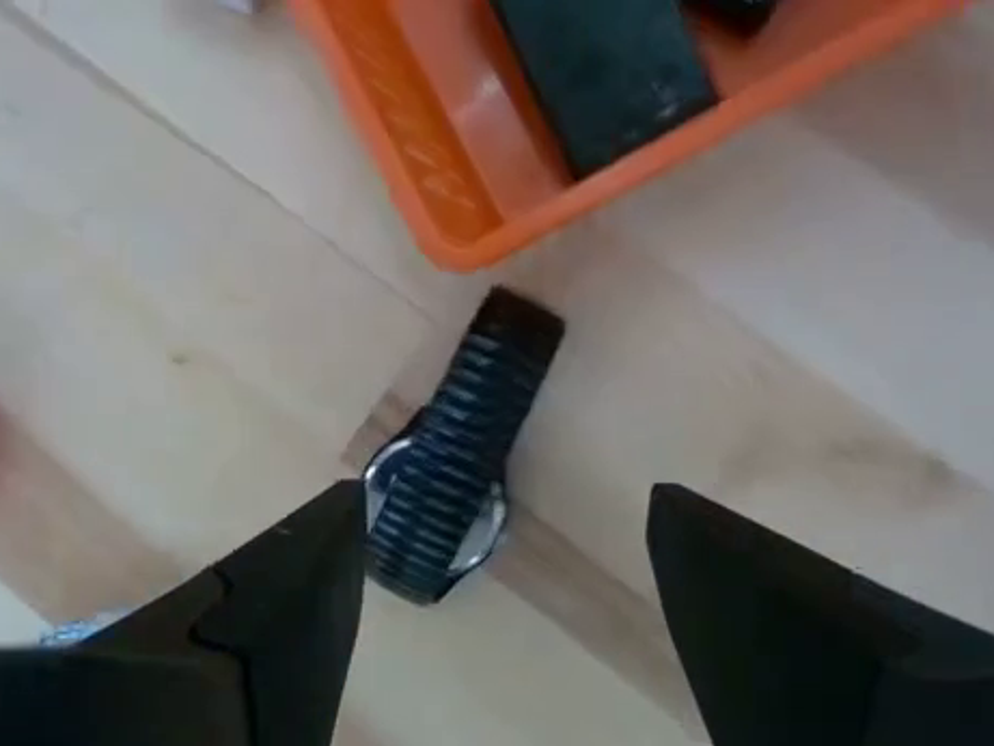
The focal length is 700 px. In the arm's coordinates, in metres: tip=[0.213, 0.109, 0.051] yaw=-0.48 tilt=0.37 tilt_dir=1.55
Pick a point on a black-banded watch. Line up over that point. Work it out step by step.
Black-banded watch: pixel (453, 466)
Spot straight below the gripper: (530, 457)
Gap right in the image ≈ -0.015 m
Gap up in the image ≈ 0.001 m
Image right, in the arm's axes = (cos(yaw), sin(yaw)) = (cos(-0.48), sin(-0.48)) = (0.887, -0.462)
Image up, in the arm's axes = (-sin(yaw), cos(yaw)) = (0.462, 0.887)
Move = gap right * image right + gap up * image up = -0.015 * (0.887, -0.462) + 0.001 * (0.462, 0.887) = (-0.013, 0.008) m
Target = tip + move = (0.213, 0.109) + (-0.013, 0.008) = (0.200, 0.117) m
Distance to move = sqrt((-0.013)^2 + 0.008^2) = 0.015 m
Already lined up (within 0.02 m)? 0.015 < 0.02, so yes
